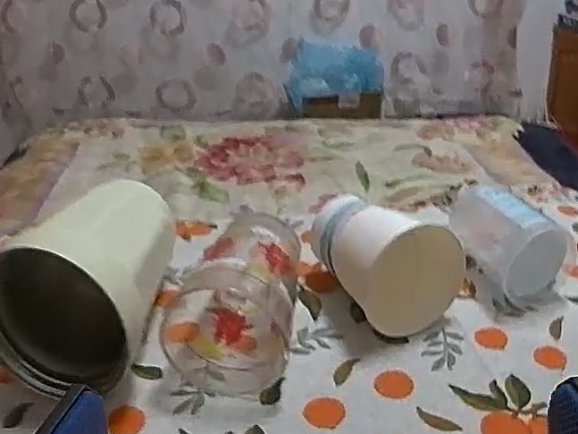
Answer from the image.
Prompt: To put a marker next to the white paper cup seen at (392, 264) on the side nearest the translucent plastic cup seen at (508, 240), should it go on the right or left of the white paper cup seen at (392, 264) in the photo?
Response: right

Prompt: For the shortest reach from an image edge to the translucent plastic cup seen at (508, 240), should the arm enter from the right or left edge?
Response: right

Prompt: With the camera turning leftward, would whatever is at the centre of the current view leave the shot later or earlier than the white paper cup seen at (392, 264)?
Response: later

